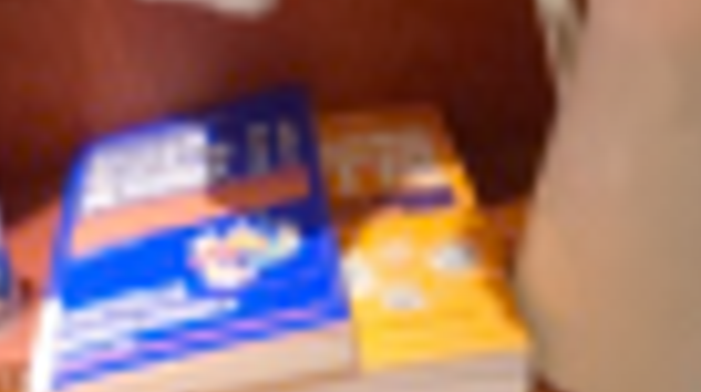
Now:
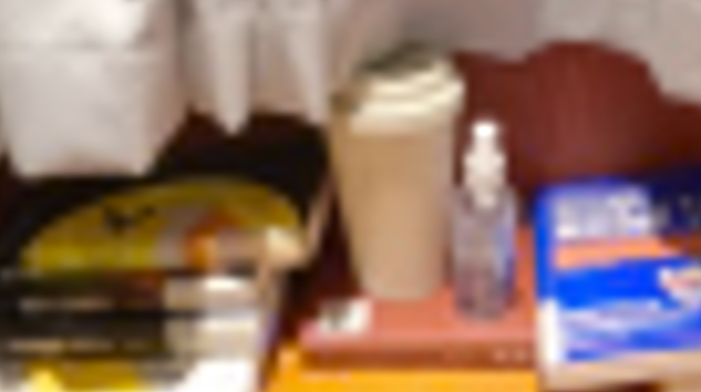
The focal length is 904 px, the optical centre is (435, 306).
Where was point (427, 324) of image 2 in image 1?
out of view
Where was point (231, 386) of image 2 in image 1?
out of view
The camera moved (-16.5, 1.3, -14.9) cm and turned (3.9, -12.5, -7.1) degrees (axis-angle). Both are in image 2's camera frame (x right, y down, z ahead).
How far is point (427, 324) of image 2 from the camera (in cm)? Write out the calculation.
Match in image 1: out of view, so can't triangulate
Depth by eye ≈ 60.5 cm
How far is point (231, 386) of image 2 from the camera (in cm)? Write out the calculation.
Match in image 1: out of view, so can't triangulate
Depth by eye ≈ 56.1 cm
